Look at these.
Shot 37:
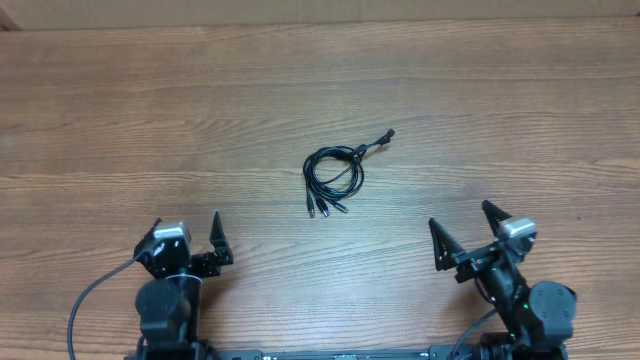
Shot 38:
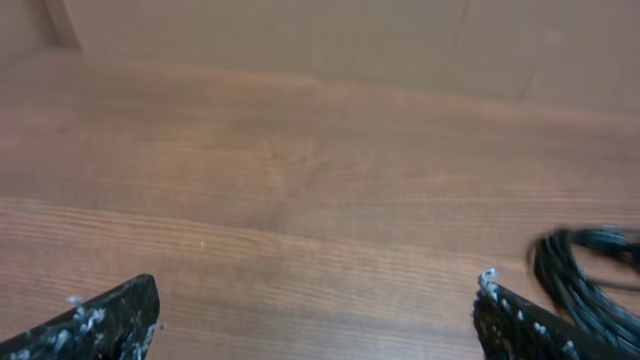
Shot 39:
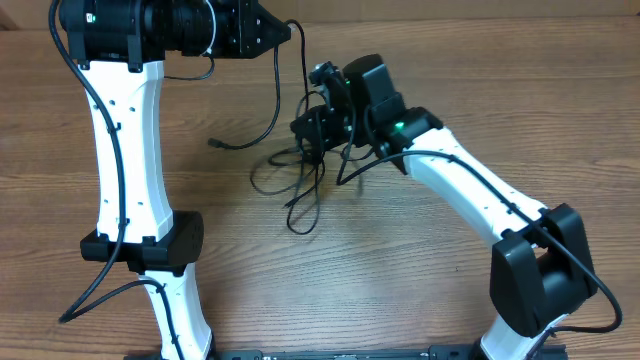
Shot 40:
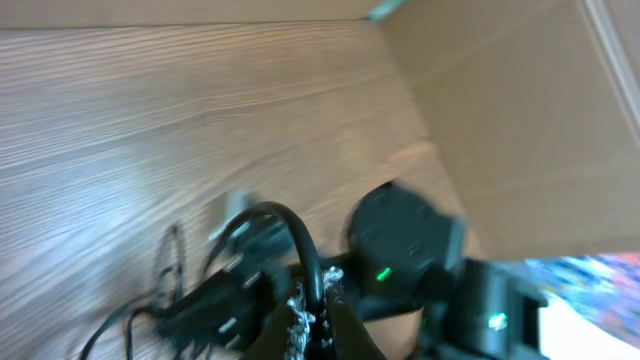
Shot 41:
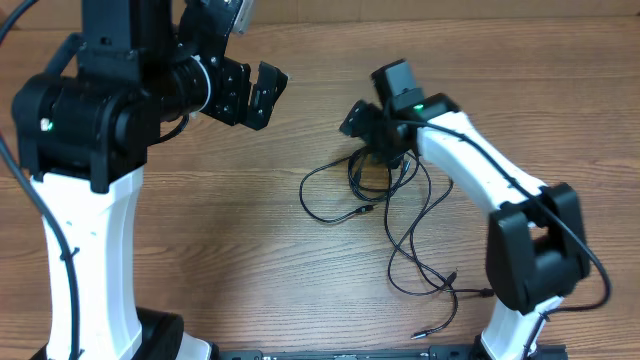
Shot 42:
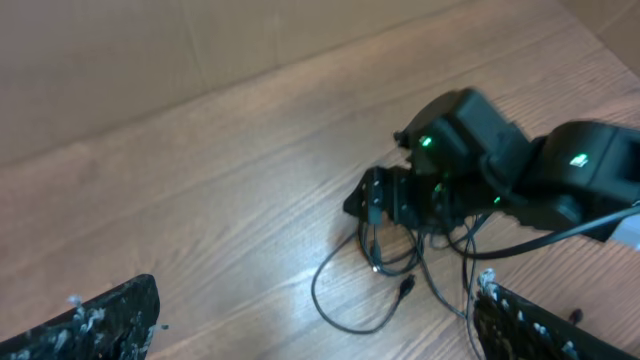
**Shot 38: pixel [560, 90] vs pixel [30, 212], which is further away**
pixel [560, 90]

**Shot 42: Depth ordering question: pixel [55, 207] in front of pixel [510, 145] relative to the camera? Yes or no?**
no

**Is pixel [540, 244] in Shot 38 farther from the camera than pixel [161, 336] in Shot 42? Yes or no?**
no

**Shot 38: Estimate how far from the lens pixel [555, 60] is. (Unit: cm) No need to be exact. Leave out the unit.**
54

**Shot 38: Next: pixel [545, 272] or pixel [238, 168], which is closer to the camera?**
pixel [545, 272]

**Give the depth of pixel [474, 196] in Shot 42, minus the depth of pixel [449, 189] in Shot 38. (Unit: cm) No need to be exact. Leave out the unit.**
-6

